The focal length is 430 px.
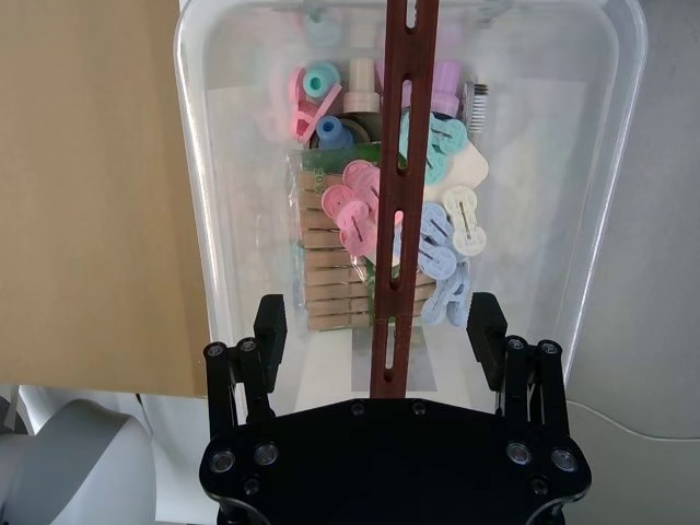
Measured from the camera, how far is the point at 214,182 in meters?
0.38

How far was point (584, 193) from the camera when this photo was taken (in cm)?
36.7

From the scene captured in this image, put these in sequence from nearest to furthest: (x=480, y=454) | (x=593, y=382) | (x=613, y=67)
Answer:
(x=480, y=454), (x=613, y=67), (x=593, y=382)

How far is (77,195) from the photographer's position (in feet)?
1.33

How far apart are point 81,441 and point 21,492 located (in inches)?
2.67

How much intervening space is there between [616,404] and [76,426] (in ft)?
4.08

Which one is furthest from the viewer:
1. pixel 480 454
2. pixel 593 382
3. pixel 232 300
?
pixel 593 382

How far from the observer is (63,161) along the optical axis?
39.3 centimetres

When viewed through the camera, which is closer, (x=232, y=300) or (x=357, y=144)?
(x=357, y=144)

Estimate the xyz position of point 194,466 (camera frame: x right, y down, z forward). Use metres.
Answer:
(-0.278, 0.369, 0.772)

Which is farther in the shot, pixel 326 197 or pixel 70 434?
pixel 70 434

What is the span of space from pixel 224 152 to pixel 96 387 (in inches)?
13.01

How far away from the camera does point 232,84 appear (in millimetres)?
345

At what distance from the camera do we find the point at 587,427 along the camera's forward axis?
3.817 feet

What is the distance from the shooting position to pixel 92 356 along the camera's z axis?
479 mm

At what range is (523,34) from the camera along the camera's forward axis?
321mm

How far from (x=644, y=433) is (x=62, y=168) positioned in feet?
4.70

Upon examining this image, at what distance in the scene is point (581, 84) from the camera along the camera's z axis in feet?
1.10

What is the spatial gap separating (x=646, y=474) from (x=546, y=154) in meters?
1.29

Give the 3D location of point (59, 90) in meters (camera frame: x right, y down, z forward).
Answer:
(-0.249, -0.149, 0.367)

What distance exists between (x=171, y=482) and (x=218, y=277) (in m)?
0.59

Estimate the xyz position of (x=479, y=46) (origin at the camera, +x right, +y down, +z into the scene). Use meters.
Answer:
(0.100, -0.164, 0.323)

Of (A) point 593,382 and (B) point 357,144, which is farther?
(A) point 593,382
